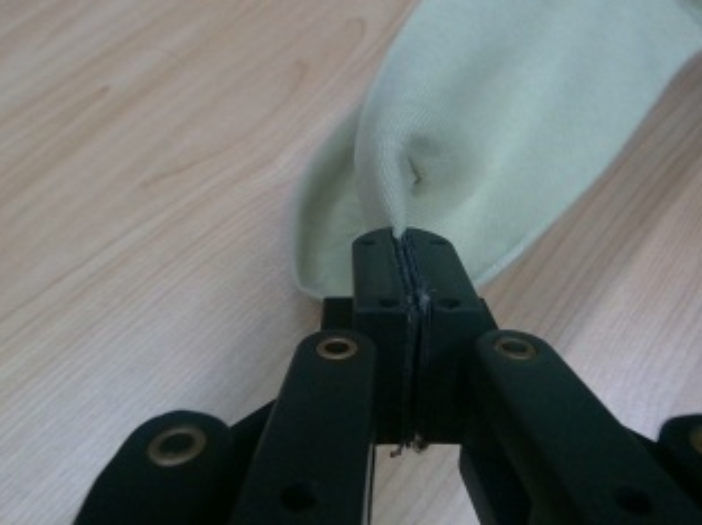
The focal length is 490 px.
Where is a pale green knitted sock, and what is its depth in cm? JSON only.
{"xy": [528, 70], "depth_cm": 13.1}
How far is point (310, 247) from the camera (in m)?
0.19
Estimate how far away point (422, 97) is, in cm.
11.9
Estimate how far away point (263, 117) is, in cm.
22.7
